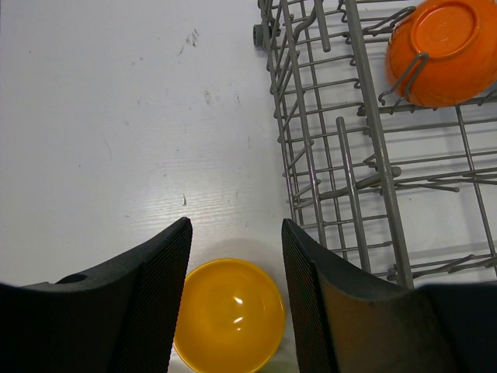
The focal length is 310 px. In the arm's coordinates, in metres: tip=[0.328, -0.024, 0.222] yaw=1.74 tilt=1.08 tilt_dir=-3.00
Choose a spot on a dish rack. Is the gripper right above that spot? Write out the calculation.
Dish rack: pixel (389, 176)
Going straight down, the gripper lands at: (233, 239)
Offset right in the image ≈ 0.068 m
Offset up in the image ≈ 0.021 m
Image right, in the arm's axes = (cos(yaw), sin(yaw)) = (cos(1.74), sin(1.74)) = (-0.168, 0.986)
Image up, in the arm's axes = (-sin(yaw), cos(yaw)) = (-0.986, -0.168)
Move = offset right × image right + offset up × image up = 0.068 × (-0.168, 0.986) + 0.021 × (-0.986, -0.168) = (-0.032, 0.064) m
New position = tip + move = (0.328, -0.024) + (-0.032, 0.064) = (0.296, 0.040) m
Length of the move = √((-0.032)² + 0.064²) = 0.072 m
Lined up (within 0.02 m)? 0.072 ≥ 0.02, so no
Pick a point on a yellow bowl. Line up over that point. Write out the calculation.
Yellow bowl: pixel (230, 326)
Going straight down, the gripper lands at: (233, 239)
Offset right in the image ≈ -0.002 m
Offset up in the image ≈ -0.093 m
Image right, in the arm's axes = (cos(yaw), sin(yaw)) = (cos(1.74), sin(1.74)) = (-0.168, 0.986)
Image up, in the arm's axes = (-sin(yaw), cos(yaw)) = (-0.986, -0.168)
Move = offset right × image right + offset up × image up = -0.002 × (-0.168, 0.986) + (-0.093) × (-0.986, -0.168) = (0.092, 0.014) m
New position = tip + move = (0.328, -0.024) + (0.092, 0.014) = (0.420, -0.010) m
Length of the move = √(0.092² + 0.014²) = 0.093 m
Lined up already (within 0.02 m)? 0.093 ≥ 0.02, so no
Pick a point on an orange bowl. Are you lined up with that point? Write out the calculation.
Orange bowl: pixel (454, 30)
Going straight down, the gripper lands at: (233, 239)
Offset right in the image ≈ 0.200 m
Offset up in the image ≈ 0.189 m
Image right, in the arm's axes = (cos(yaw), sin(yaw)) = (cos(1.74), sin(1.74)) = (-0.168, 0.986)
Image up, in the arm's axes = (-sin(yaw), cos(yaw)) = (-0.986, -0.168)
Move = offset right × image right + offset up × image up = 0.200 × (-0.168, 0.986) + 0.189 × (-0.986, -0.168) = (-0.220, 0.165) m
New position = tip + move = (0.328, -0.024) + (-0.220, 0.165) = (0.108, 0.141) m
Length of the move = √((-0.220)² + 0.165²) = 0.275 m
Lined up (within 0.02 m)? 0.275 ≥ 0.02, so no
